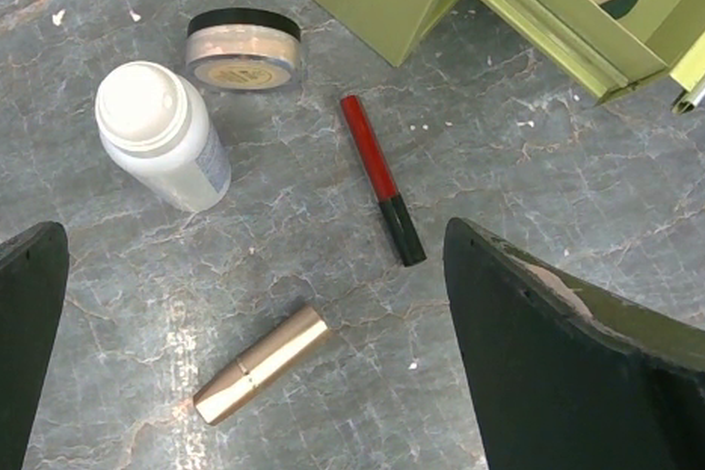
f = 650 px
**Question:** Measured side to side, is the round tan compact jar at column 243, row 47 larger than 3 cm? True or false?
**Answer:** true

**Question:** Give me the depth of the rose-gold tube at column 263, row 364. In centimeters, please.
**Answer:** approx. 33.7 cm

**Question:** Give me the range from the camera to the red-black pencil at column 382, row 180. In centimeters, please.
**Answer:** approx. 36.0 cm

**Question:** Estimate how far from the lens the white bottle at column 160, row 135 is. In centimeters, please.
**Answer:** approx. 23.4 cm

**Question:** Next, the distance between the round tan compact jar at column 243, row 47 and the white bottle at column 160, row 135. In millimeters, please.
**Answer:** approx. 107 mm

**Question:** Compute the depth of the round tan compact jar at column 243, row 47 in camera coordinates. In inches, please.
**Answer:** approx. 12.9 in

